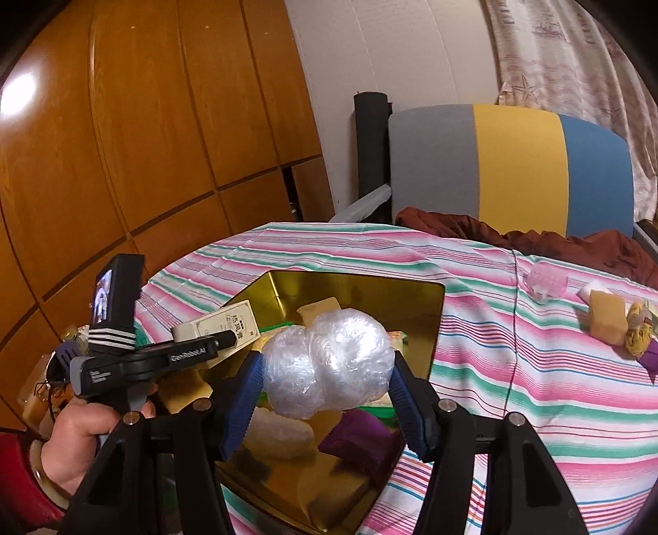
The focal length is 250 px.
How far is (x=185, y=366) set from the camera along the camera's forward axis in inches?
6.42

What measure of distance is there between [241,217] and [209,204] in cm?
16.4

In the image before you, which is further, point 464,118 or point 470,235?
point 464,118

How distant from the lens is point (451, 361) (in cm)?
23.3

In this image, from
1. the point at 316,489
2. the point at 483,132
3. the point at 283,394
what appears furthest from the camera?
the point at 483,132

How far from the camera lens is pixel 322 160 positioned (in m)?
1.37

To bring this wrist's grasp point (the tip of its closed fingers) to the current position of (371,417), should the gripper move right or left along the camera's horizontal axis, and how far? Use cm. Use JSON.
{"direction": "right", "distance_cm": 3.6}

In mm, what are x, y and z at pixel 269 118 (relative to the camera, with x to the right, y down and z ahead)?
(-255, -798, 984)

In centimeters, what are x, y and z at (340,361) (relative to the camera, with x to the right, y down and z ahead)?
(0.7, 3.0, 9.9)

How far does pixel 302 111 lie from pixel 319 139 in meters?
0.21

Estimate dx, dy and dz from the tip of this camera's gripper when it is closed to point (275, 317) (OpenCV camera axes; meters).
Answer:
(-0.079, 0.012, 0.279)

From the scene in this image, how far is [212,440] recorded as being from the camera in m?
0.06

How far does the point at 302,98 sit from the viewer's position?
1.12 m

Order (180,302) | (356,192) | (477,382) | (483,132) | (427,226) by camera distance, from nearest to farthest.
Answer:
(477,382)
(180,302)
(427,226)
(483,132)
(356,192)

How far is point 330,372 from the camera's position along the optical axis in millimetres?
98

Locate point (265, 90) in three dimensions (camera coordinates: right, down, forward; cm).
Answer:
(-27.6, -93.8, 91.0)

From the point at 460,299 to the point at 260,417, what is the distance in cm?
27.8

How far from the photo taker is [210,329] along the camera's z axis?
22.5 centimetres

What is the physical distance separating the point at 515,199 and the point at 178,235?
1.22 m

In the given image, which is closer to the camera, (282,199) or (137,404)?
(137,404)

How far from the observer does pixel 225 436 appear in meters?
0.06

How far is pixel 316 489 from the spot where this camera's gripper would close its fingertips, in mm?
130

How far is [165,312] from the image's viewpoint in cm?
46.4

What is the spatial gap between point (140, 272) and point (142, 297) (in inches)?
20.99

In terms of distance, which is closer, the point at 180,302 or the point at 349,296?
the point at 349,296

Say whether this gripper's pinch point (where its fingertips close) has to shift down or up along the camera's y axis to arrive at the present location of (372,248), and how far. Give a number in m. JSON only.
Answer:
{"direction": "up", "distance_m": 0.113}

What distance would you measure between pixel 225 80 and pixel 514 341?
48.36 inches
